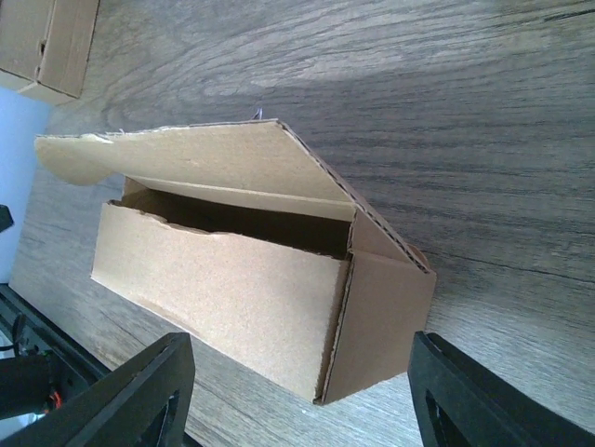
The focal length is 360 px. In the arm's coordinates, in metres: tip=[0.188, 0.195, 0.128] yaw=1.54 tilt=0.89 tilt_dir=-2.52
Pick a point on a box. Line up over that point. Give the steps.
Box: at (234, 235)
Spot straight below the gripper: (356, 345)
Offset right in the picture ≈ -0.051 m
Offset up in the picture ≈ 0.041 m
Picture right, in the arm's axes = (cos(yaw), sin(yaw)) = (cos(1.54), sin(1.54)) = (0.031, 1.000)
Picture up, in the arm's axes = (-sin(yaw), cos(yaw)) = (-1.000, 0.031)
Move = offset right × picture right + offset up × picture up = -0.051 × (0.031, 1.000) + 0.041 × (-1.000, 0.031) = (-0.043, -0.050) m
Target = tip + move = (0.188, 0.195) + (-0.043, -0.050) = (0.145, 0.145) m
Distance to move = √((-0.043)² + (-0.050)²) = 0.066 m
Lined up already (within 0.02 m)? 0.066 ≥ 0.02, so no
